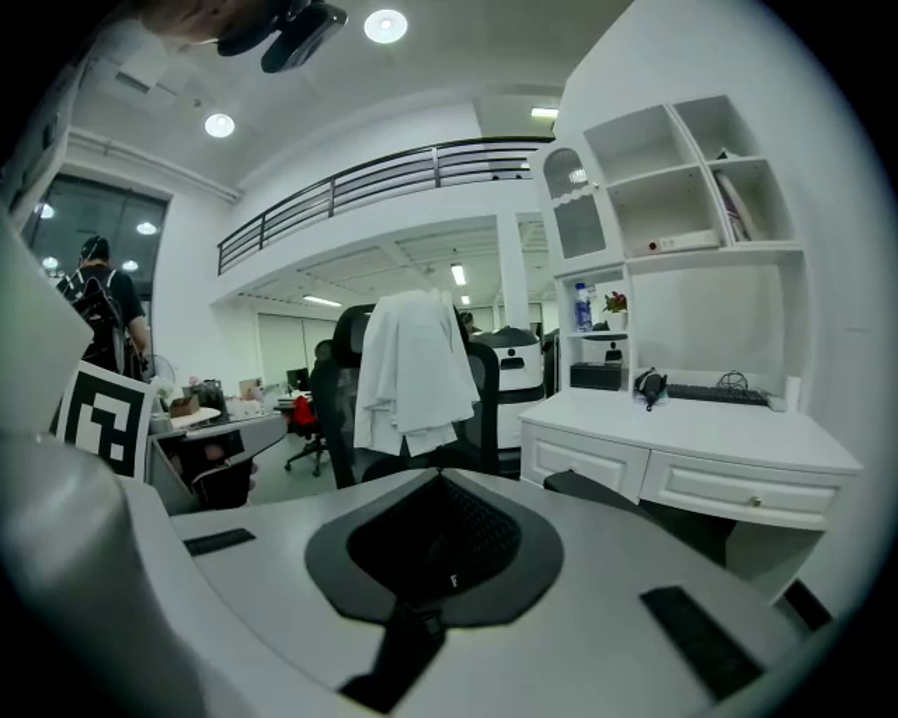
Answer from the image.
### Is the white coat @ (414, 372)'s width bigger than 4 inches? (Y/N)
Y

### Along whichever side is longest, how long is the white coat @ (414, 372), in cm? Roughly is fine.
approximately 42 centimeters

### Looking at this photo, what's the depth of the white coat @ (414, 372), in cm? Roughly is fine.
approximately 48 centimeters

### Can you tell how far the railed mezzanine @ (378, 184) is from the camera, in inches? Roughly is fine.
approximately 89 inches

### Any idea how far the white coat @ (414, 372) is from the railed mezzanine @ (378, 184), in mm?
approximately 3143 millimeters

